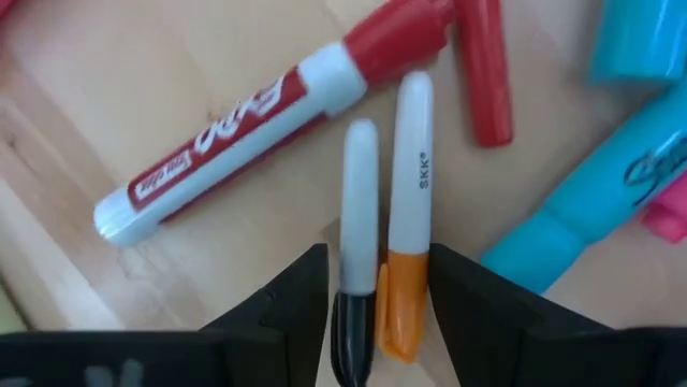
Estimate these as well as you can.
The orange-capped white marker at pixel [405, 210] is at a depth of 9.7 centimeters.
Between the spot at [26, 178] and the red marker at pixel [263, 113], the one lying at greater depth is the spot at [26, 178].
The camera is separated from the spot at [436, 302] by 9.6 centimeters.
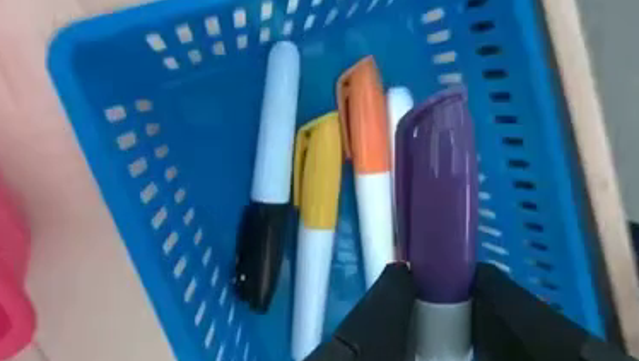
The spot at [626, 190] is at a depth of 118.1 centimeters.
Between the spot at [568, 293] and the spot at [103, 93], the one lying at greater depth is the spot at [568, 293].
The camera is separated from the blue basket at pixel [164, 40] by 14.1 centimeters.
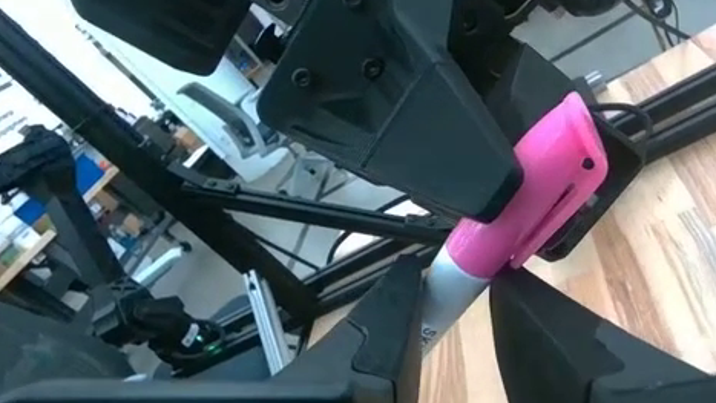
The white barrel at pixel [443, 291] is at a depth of 10.0 centimeters.
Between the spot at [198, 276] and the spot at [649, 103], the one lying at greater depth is the spot at [198, 276].
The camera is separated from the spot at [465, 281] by 9.8 centimeters.
